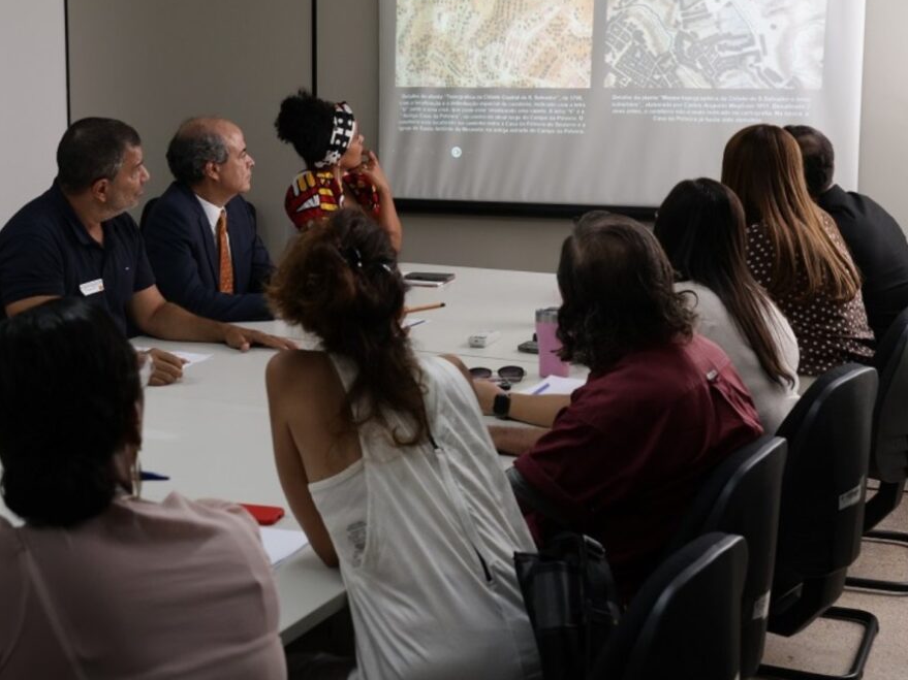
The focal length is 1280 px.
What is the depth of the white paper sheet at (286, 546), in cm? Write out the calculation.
Edges: (262, 542), (307, 542)
Actual size ≈ 7.3 cm
Size in pixels = 307 - 262 = 45 px
Distance from the camera = focal length * actual size / size in pixels = 1280 * 7.3 / 45 = 207.6 cm
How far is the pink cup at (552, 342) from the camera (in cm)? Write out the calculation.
Edges: (548, 307), (555, 376)
Actual size ≈ 17.2 cm
Size in pixels = sqrt((555 - 548)^2 + (376 - 307)^2) = 69 px
Distance from the camera = focal length * actual size / size in pixels = 1280 * 17.2 / 69 = 319.1 cm
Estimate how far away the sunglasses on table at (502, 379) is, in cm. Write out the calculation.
Edges: (469, 374), (525, 372)
Actual size ≈ 13.8 cm
Size in pixels = sqrt((525 - 469)^2 + (374 - 372)^2) = 56 px
Distance from the camera = focal length * actual size / size in pixels = 1280 * 13.8 / 56 = 315.4 cm
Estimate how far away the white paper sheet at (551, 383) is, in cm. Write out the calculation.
Edges: (525, 390), (585, 380)
Actual size ≈ 14.8 cm
Size in pixels = sqrt((585 - 525)^2 + (390 - 380)^2) = 61 px
Distance from the camera = focal length * actual size / size in pixels = 1280 * 14.8 / 61 = 310.6 cm
